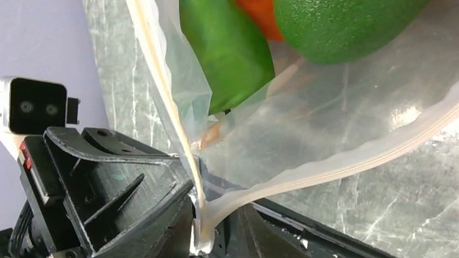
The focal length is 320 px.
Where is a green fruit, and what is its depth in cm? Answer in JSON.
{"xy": [336, 16], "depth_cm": 12.6}
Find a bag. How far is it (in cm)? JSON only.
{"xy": [323, 123], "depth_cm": 25.7}
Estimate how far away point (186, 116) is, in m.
0.17
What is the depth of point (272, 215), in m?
0.34
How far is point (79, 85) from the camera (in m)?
0.61
